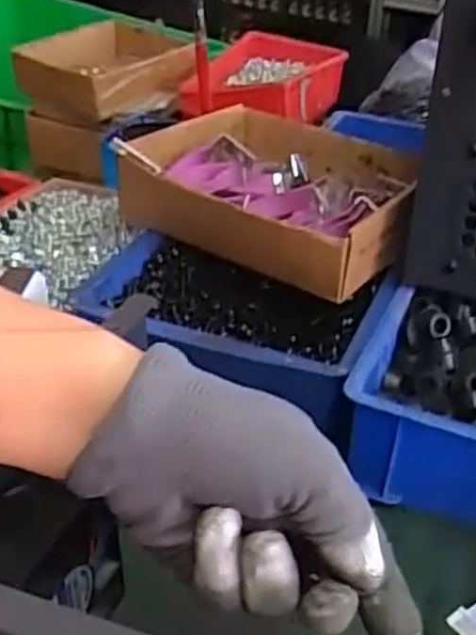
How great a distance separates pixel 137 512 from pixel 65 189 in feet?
1.767

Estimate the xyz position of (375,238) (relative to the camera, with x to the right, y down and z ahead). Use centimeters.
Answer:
(10.0, -5.6, 55.1)

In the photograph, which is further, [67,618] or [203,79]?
[203,79]

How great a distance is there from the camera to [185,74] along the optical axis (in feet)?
3.102

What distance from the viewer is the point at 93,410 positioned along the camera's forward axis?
0.862ft

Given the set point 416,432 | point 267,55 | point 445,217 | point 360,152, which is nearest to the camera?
point 416,432

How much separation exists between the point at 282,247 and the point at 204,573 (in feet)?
1.066

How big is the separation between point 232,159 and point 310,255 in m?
0.179

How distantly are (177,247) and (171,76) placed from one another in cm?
37.8

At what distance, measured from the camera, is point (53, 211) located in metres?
0.719

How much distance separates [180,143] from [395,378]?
0.940 ft

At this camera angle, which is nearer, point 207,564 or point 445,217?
point 207,564

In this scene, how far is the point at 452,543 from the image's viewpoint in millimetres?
456

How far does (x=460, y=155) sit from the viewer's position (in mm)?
511

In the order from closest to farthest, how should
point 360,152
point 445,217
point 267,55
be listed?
point 445,217, point 360,152, point 267,55

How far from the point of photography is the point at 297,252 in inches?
21.42

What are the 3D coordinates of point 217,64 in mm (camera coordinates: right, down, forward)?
(-21, -302, 983)

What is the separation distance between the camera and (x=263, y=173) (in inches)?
27.04

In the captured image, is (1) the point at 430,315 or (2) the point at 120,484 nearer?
(2) the point at 120,484

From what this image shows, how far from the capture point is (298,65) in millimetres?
959

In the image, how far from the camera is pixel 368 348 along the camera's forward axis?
49.4 cm

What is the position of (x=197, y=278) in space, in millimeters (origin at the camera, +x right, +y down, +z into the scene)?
(-31, -29, 621)

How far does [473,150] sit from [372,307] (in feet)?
0.401
